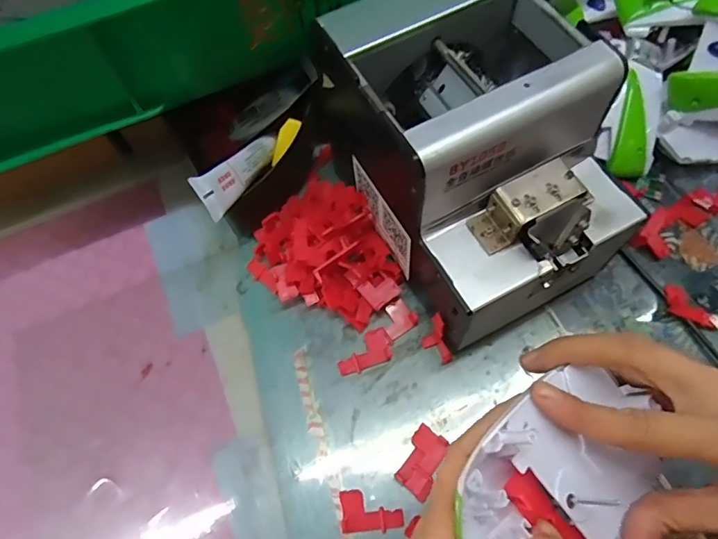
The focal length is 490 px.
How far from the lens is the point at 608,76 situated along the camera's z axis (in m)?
0.250

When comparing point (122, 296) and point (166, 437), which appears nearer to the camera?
point (166, 437)

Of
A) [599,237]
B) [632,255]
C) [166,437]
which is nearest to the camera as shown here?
[599,237]

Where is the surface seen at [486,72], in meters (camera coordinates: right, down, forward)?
(0.087, -0.135, 0.335)

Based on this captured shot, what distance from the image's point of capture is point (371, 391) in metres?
0.328

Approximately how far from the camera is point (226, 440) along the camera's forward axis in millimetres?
319

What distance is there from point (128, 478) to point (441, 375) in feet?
0.702

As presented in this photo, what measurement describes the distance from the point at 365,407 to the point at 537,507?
0.460 ft

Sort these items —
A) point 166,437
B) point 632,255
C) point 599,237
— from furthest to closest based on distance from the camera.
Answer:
point 632,255 → point 166,437 → point 599,237

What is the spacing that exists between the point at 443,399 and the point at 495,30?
0.781 ft

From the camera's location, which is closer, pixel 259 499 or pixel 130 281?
pixel 259 499

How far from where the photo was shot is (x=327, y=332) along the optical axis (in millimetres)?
347

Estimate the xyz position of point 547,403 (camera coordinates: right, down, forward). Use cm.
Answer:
(7.9, 5.6, 20.5)

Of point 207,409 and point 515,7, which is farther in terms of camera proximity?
point 207,409

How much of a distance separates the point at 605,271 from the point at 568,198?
120 mm

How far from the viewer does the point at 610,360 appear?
0.212 m

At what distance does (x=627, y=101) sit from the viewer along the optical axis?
37.2cm

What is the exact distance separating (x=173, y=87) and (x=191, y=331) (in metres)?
0.167

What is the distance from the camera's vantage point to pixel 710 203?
0.370m

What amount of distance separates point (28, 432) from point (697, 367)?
387 mm

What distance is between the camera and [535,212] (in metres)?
0.261

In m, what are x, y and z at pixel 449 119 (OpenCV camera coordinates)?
(0.044, -0.073, 0.239)

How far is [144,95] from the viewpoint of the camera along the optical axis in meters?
0.294
